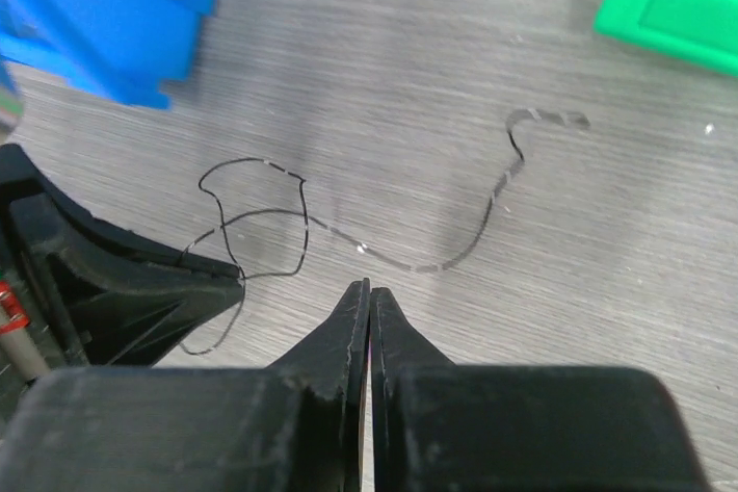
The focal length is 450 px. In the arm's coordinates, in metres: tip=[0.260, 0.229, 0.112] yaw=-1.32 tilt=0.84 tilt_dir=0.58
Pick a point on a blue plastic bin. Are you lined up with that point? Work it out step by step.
Blue plastic bin: at (113, 40)
Spot straight below the gripper: (435, 257)
Gap right in the image ≈ -0.141 m
Gap up in the image ≈ 0.107 m
Image right, in the arm's axes = (cos(yaw), sin(yaw)) = (cos(-1.32), sin(-1.32)) = (0.248, -0.969)
Image up, in the arm's axes = (-sin(yaw), cos(yaw)) = (0.969, 0.248)
Move = gap right × image right + gap up × image up = -0.141 × (0.248, -0.969) + 0.107 × (0.969, 0.248) = (0.069, 0.163) m
New position = tip + move = (0.260, 0.229) + (0.069, 0.163) = (0.329, 0.392) m
Distance to move = √(0.069² + 0.163²) = 0.177 m
Lined up (within 0.02 m)? 0.177 ≥ 0.02, so no
